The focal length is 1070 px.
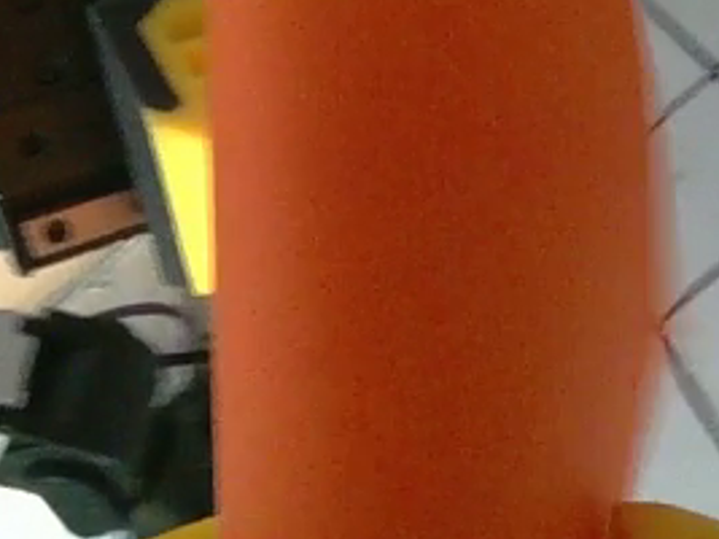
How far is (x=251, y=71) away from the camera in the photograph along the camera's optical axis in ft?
0.212

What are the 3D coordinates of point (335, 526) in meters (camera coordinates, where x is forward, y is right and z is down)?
(0.065, -0.001, 0.015)

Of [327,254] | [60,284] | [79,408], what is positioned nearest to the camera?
[327,254]

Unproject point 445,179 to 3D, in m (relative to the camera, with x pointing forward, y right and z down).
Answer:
(0.066, 0.005, -0.006)

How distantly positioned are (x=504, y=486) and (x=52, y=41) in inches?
6.63

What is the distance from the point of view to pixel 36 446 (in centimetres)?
48.2

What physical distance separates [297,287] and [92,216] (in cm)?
18.2

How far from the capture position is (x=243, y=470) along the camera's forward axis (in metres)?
0.068

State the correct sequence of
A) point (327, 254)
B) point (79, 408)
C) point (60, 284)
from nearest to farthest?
point (327, 254) < point (79, 408) < point (60, 284)

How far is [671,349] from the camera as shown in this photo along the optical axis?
1.493ft

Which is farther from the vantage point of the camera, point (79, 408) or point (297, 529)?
point (79, 408)

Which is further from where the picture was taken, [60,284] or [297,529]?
[60,284]

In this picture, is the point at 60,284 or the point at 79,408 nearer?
the point at 79,408

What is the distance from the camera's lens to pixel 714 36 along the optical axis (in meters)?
0.529

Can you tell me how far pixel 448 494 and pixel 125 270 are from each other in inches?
30.03

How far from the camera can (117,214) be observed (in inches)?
9.47

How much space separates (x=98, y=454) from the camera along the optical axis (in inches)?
19.42

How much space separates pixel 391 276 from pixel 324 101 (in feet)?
0.037

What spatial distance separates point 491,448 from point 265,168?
2.3 centimetres

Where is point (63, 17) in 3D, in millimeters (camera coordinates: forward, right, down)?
(211, -59, -50)

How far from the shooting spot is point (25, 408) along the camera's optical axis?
48.7 cm

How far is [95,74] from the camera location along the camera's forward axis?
219 millimetres
